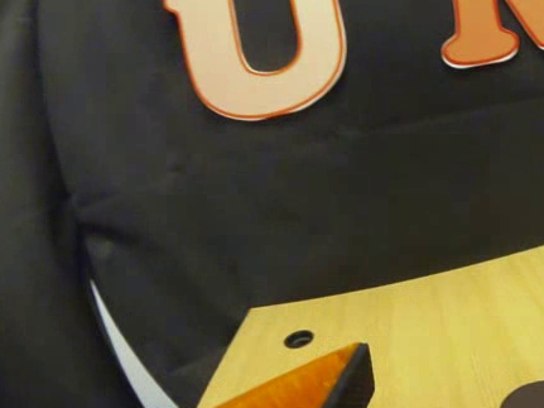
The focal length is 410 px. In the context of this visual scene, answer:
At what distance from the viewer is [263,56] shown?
66.7 centimetres

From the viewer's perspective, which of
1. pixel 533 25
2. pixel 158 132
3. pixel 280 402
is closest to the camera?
pixel 280 402

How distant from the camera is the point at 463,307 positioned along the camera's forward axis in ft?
2.019

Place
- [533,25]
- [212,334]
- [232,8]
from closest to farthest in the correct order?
[533,25] → [232,8] → [212,334]

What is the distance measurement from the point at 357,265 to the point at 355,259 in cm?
1.7

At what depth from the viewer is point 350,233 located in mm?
748

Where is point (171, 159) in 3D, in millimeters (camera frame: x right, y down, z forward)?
(-213, -92, 812)

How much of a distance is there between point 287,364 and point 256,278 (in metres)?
0.240

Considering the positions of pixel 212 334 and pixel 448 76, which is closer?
pixel 448 76

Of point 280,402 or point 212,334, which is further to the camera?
point 212,334

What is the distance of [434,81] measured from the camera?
58.3 centimetres

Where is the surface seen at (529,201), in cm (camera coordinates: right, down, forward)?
(45.7, 0.0, 61.6)

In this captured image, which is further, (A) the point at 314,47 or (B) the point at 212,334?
(B) the point at 212,334

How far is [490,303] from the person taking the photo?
59.1 centimetres

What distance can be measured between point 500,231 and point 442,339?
0.266m

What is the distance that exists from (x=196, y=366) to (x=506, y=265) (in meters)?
0.850

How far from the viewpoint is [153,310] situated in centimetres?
99.4

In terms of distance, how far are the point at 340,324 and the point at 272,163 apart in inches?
13.95

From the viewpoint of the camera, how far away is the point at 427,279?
2.446ft

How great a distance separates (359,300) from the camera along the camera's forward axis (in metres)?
0.785

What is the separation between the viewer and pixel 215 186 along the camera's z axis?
79.9cm

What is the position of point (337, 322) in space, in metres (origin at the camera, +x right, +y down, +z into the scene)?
(0.109, 0.254, 0.740)

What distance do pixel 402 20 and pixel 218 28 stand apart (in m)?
0.329
